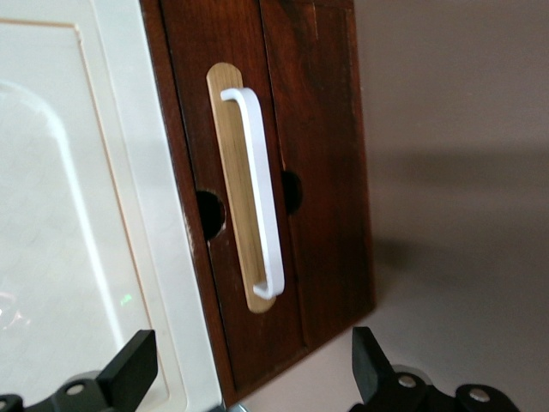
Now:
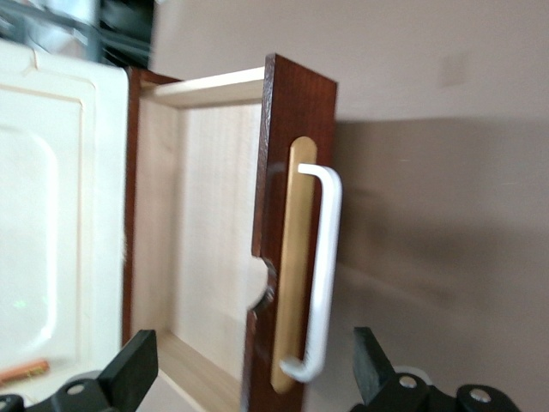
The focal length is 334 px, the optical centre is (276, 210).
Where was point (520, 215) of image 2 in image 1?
out of view
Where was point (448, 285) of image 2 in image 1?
out of view
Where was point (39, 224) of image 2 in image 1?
[67, 222]
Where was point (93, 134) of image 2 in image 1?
[105, 74]
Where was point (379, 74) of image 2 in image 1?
out of view
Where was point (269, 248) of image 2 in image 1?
moved
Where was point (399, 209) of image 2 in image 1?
out of view
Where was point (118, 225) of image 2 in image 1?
[174, 204]
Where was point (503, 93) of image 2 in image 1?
out of view
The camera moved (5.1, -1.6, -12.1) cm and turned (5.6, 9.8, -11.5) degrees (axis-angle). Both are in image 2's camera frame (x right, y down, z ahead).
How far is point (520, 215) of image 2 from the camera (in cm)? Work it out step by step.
In image 1: out of view, so can't triangulate
Estimated depth ≈ 25.9 cm
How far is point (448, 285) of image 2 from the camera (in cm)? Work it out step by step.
In image 1: out of view, so can't triangulate
Estimated depth ≈ 30.0 cm
